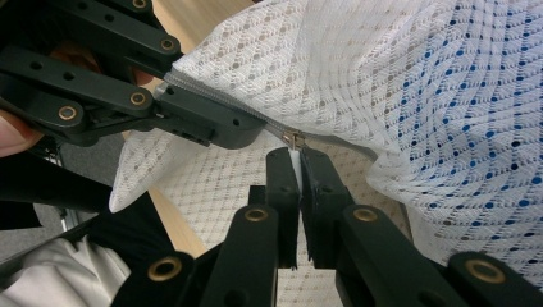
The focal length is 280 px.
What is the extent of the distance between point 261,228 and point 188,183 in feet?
0.457

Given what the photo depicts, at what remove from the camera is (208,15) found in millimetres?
232

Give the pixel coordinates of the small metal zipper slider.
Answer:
(293, 138)

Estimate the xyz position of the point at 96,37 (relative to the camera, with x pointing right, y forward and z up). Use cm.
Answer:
(-7.1, 11.2, 4.7)

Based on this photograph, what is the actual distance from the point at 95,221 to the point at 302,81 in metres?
0.328

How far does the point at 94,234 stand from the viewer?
1.012 feet

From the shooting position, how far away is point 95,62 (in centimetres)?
13.1

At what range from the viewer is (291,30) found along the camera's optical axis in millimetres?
103

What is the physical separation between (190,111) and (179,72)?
0.016 m

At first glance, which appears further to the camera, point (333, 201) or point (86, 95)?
point (86, 95)

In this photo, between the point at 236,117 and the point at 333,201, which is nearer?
the point at 333,201

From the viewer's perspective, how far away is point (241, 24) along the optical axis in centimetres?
10.2

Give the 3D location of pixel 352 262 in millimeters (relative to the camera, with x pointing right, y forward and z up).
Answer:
(20, 69, -27)

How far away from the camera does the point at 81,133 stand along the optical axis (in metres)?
0.101

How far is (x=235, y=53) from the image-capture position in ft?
0.333

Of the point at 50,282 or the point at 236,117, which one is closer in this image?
the point at 236,117

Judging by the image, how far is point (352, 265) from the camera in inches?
2.71

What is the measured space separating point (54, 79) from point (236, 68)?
0.207 feet
